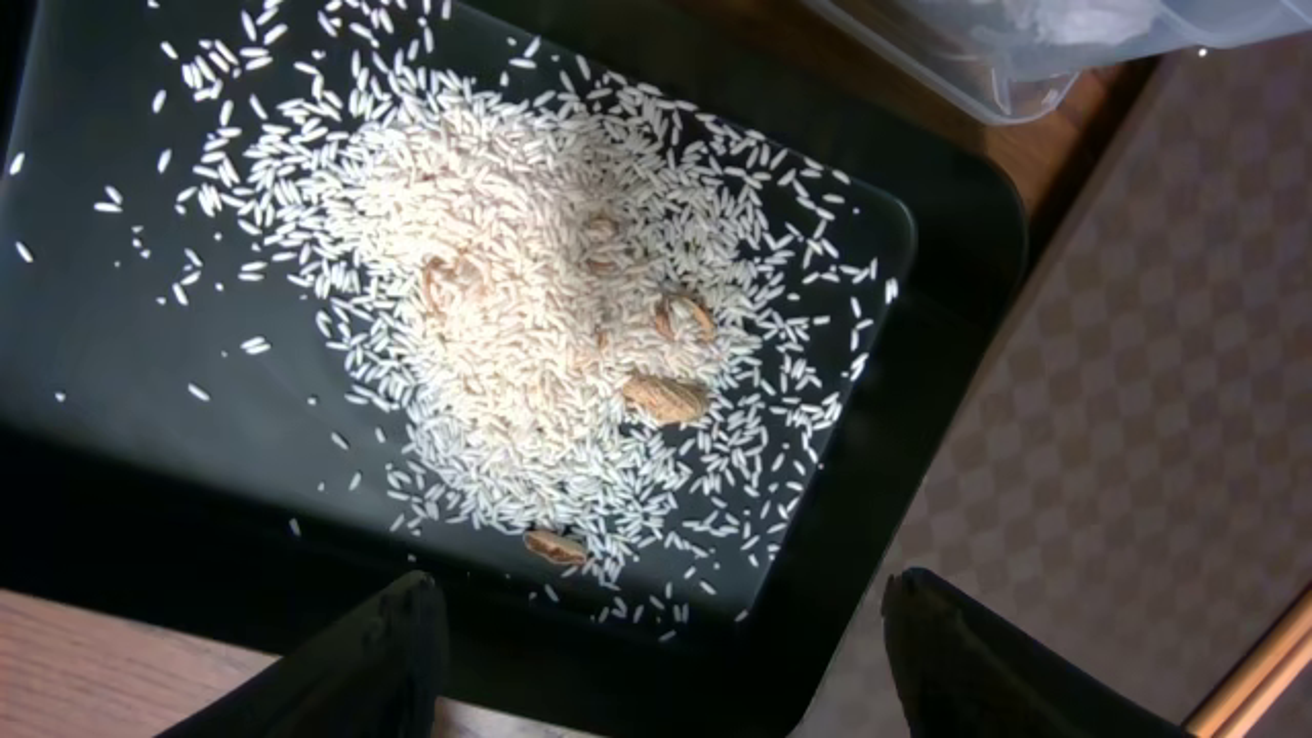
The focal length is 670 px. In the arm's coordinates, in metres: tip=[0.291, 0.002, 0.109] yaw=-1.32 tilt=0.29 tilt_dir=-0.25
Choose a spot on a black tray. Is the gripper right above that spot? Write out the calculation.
Black tray: pixel (152, 550)
Spot straight below the gripper: (607, 403)
Gap right in the picture ~ -0.127 m
Gap up in the picture ~ -0.036 m
Picture right, in the arm's axes = (cos(yaw), sin(yaw)) = (cos(-1.32), sin(-1.32)) = (0.248, -0.969)
Picture up, in the arm's axes = (-sin(yaw), cos(yaw)) = (0.969, 0.248)
Move = gap right * picture right + gap up * picture up = -0.127 * (0.248, -0.969) + (-0.036) * (0.969, 0.248) = (-0.066, 0.114) m
Goal = tip + move = (0.291, 0.002) + (-0.066, 0.114) = (0.225, 0.116) m
Length of the move = sqrt((-0.066)**2 + 0.114**2) = 0.132 m
Lined up (within 0.02 m)? 0.132 >= 0.02, so no
